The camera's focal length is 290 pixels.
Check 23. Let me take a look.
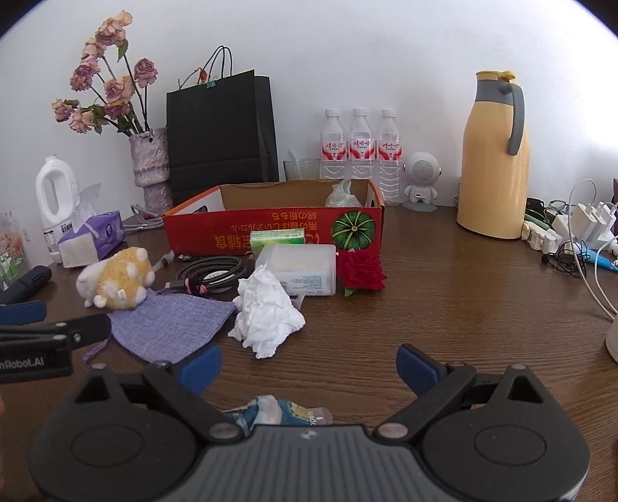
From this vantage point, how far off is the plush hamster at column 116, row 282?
It's about 260 mm away.
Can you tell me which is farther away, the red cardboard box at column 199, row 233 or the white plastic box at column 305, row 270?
It would be the red cardboard box.
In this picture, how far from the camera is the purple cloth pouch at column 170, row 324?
It's about 265 mm away.
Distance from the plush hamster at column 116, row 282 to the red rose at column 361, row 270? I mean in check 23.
Around 266 mm.
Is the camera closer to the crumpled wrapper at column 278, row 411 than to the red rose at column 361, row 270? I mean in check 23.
Yes
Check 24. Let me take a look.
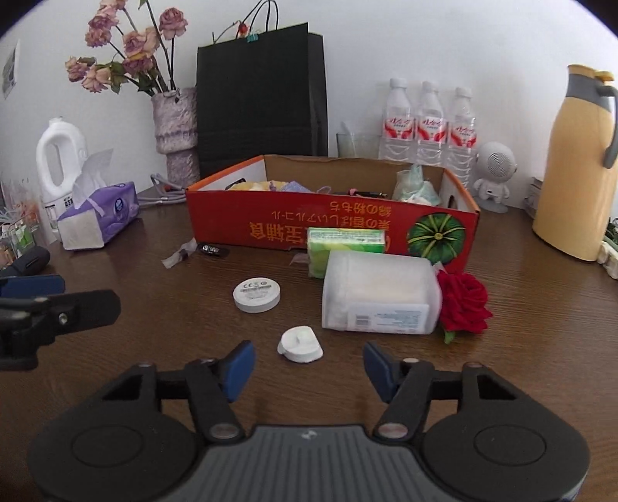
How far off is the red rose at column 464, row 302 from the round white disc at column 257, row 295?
About 166 mm.
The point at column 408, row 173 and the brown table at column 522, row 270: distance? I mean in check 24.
Estimated: 218 mm.
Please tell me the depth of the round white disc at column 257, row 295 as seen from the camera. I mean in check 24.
Somewhere near 239 mm.
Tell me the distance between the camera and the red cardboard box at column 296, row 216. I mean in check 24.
About 290 mm from the camera.
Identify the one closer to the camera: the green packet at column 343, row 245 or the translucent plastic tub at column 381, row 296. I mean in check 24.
Closer: the translucent plastic tub
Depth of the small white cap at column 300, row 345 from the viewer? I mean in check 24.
Roughly 191 mm.
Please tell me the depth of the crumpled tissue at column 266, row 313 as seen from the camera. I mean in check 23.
Roughly 241 mm from the viewpoint.
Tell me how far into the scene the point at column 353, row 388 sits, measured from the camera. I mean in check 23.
Its depth is about 198 mm.
